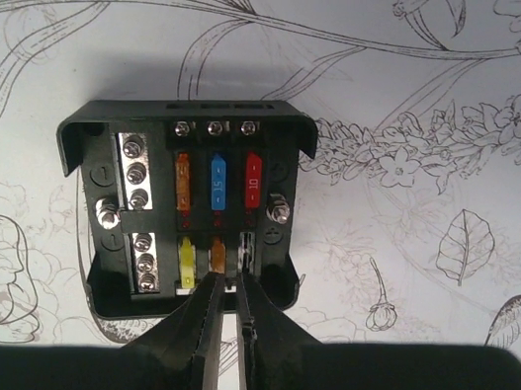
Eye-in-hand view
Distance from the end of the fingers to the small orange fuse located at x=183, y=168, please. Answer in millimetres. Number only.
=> 45
